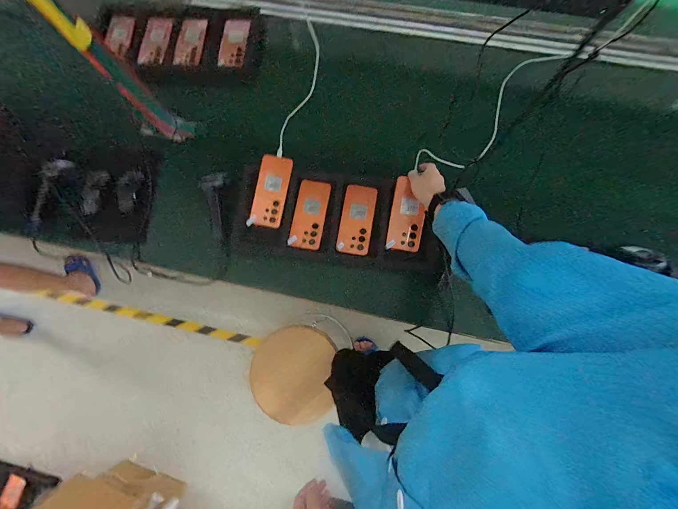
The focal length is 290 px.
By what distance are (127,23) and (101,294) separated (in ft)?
3.777

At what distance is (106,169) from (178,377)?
1016mm

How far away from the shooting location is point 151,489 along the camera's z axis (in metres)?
1.168

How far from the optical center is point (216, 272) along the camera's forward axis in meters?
0.706

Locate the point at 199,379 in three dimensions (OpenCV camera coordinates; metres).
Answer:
(-0.639, 0.574, 1.351)

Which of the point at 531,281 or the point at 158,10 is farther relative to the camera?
the point at 158,10

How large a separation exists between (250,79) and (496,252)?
2.515 ft

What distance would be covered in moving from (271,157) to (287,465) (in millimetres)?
1214

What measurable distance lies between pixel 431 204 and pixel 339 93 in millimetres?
356

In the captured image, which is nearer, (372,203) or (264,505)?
(372,203)

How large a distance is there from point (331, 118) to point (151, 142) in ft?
1.491

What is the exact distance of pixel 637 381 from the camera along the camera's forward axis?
0.252m

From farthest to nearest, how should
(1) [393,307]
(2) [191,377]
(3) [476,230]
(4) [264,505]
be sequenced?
(2) [191,377] > (4) [264,505] > (1) [393,307] > (3) [476,230]

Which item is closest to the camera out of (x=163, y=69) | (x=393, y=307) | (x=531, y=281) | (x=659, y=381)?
(x=659, y=381)

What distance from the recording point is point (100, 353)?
4.511 feet

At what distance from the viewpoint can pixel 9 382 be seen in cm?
131.6

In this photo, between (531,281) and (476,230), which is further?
(476,230)

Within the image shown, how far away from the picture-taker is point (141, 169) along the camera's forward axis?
724mm

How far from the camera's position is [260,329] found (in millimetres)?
1348

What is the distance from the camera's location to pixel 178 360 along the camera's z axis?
137.2 centimetres

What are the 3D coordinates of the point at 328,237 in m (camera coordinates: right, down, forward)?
(-0.026, -0.041, 0.697)

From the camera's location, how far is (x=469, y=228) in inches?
19.02

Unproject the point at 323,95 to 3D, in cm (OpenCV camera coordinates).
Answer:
(-3.7, -37.1, 68.7)
